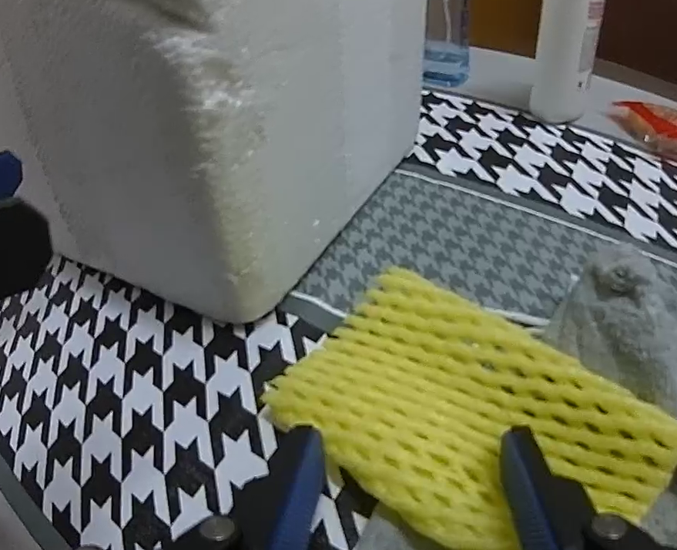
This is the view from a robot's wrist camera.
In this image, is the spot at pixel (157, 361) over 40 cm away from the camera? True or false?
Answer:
false
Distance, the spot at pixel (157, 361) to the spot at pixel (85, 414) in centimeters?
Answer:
Approximately 3.5 cm.
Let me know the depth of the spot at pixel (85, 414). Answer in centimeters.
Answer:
15.1 cm or so.
